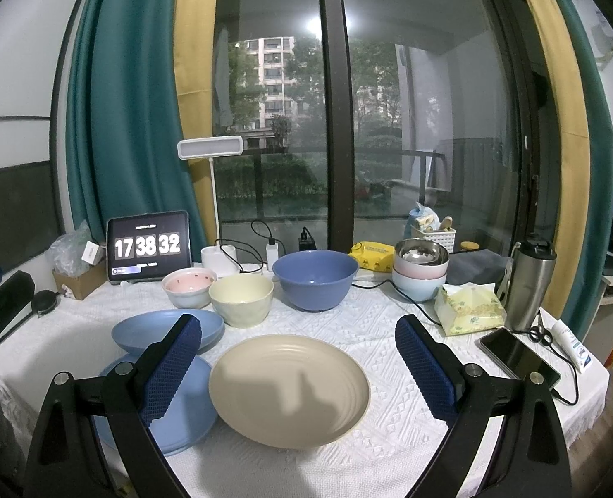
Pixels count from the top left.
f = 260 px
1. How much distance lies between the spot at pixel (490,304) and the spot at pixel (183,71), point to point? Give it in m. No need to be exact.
Somewhere around 0.84 m.
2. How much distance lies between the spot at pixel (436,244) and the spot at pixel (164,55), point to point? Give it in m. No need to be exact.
Somewhere around 0.77 m.
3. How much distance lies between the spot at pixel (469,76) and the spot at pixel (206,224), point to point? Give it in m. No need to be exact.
Somewhere around 1.06 m.
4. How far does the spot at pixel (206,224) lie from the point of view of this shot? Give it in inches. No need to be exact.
About 25 in.
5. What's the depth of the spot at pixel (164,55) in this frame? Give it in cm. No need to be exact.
Maybe 41 cm.
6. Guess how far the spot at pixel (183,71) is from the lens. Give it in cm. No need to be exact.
The camera is 47 cm from the spot at pixel (183,71).
